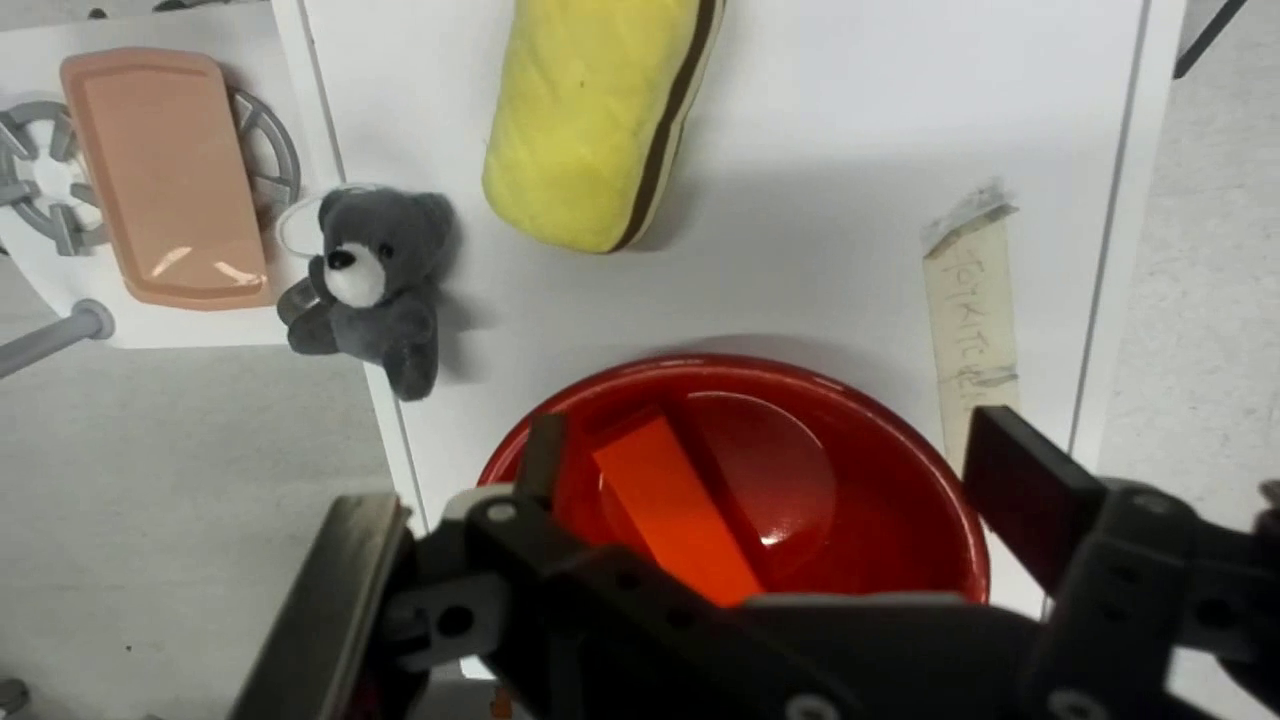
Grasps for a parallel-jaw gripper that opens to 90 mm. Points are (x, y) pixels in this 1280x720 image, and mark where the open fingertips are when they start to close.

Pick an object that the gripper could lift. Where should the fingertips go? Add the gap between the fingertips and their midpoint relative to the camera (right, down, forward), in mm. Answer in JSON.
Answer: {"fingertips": [[291, 188], [451, 406]], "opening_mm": 88, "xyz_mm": [-88, -19, 247]}

